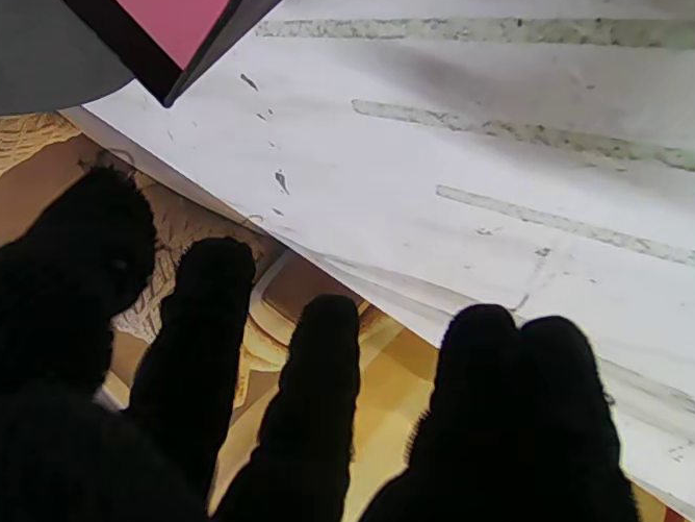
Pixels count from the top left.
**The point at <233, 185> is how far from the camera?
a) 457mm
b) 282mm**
a) 457mm

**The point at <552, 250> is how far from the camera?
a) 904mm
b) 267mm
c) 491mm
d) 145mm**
b) 267mm

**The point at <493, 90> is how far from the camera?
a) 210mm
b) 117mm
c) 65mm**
a) 210mm

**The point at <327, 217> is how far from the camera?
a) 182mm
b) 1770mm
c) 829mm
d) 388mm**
d) 388mm

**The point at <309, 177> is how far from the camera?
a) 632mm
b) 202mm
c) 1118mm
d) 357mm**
d) 357mm

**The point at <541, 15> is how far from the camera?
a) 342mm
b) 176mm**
b) 176mm

